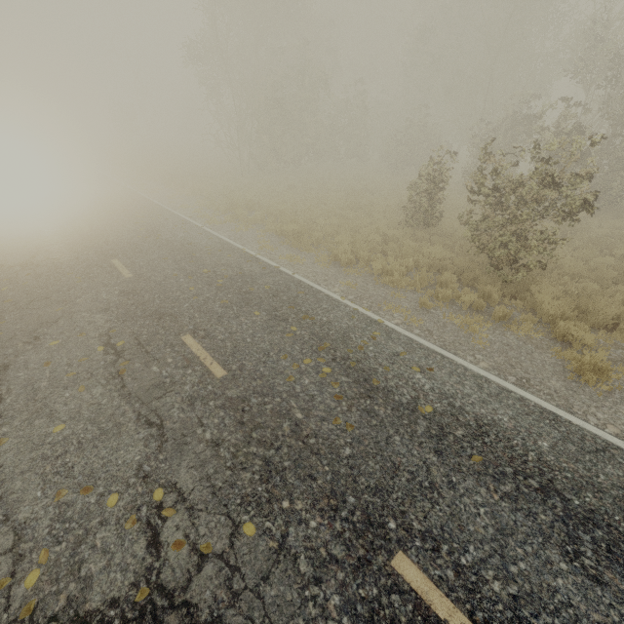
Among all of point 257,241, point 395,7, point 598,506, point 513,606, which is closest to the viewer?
point 513,606

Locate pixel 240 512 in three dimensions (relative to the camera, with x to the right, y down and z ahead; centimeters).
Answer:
(-81, 227, 353)

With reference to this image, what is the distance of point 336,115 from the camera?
2433 centimetres

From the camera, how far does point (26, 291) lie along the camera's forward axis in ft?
25.3

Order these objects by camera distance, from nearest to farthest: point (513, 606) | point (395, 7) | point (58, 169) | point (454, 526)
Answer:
point (513, 606), point (454, 526), point (58, 169), point (395, 7)

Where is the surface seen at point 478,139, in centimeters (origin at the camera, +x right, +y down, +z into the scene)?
(981, -1015, 1841)

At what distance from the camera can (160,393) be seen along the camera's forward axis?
498 cm

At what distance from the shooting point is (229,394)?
4977mm

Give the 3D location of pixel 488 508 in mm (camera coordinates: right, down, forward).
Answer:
(2054, 2280, 3621)

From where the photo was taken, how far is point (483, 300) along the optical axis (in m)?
8.23

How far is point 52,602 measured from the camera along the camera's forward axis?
2.90m

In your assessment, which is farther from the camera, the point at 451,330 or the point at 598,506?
the point at 451,330

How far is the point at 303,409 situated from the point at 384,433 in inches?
48.5

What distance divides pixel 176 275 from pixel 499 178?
920 cm

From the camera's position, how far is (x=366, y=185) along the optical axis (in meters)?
18.9

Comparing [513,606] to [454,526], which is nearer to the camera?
[513,606]

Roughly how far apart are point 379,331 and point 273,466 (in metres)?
3.65

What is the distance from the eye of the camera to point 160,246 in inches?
407

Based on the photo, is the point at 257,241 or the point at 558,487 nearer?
the point at 558,487

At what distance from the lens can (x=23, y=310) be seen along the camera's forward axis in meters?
7.00

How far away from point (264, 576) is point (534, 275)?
10.3 metres
